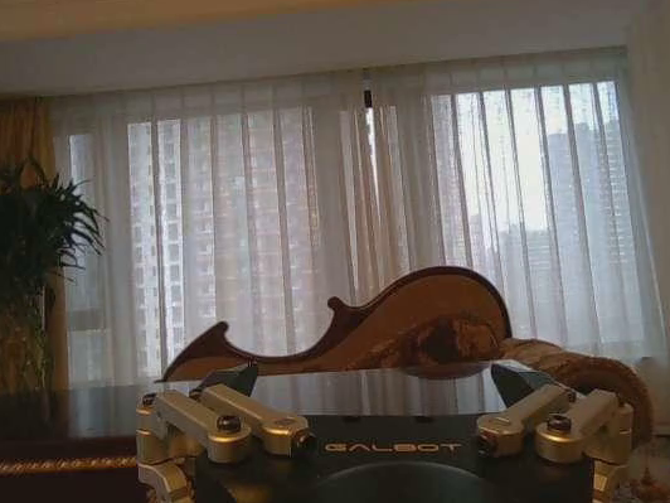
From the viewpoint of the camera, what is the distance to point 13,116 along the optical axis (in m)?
2.903

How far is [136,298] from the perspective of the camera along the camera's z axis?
2944 mm

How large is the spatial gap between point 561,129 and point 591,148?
0.662 ft

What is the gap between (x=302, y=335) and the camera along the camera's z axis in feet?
9.340

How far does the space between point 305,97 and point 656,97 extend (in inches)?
71.32

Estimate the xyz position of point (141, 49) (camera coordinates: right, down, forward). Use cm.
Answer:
(-90.5, -94.7, 234.7)

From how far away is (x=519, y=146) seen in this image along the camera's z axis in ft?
9.223

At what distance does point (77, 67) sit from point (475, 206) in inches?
86.83

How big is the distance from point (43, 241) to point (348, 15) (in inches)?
66.03

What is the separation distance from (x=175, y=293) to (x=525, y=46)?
2355 mm

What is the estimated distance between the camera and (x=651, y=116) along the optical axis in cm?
215.7

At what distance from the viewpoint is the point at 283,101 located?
2955 mm

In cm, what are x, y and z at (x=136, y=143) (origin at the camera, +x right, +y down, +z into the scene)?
(-119.1, -65.3, 301.2)

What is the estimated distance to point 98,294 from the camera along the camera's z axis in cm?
297.3

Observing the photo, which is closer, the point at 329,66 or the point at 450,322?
the point at 450,322

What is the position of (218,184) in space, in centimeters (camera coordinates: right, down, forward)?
(-68.5, -39.5, 295.0)

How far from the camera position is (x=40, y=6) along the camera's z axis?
215.1 centimetres

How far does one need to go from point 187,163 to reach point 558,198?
2.175 meters

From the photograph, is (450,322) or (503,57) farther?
(503,57)

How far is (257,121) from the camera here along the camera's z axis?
295.9 centimetres

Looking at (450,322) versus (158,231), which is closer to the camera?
(450,322)
